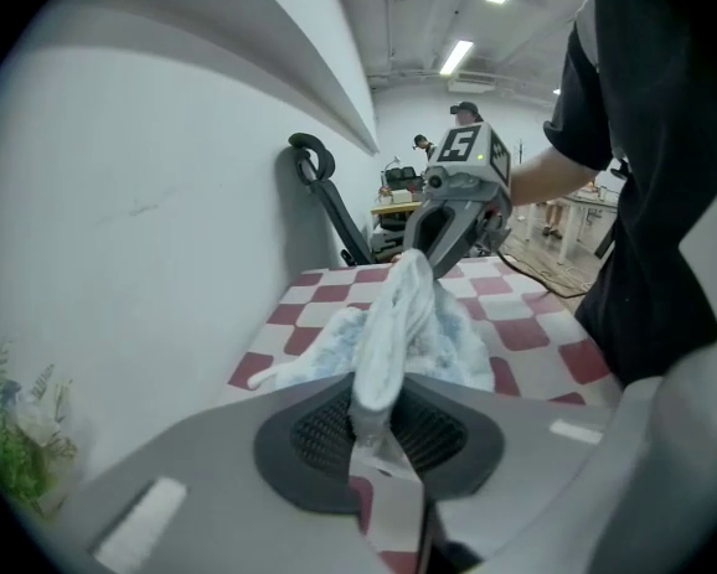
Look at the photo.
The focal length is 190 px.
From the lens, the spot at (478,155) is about 143 millimetres away.
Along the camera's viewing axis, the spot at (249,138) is 377 millimetres out.
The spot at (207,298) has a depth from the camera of 299 millimetres.
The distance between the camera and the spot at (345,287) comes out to 439 millimetres.
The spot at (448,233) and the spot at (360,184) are 1902 millimetres apart.
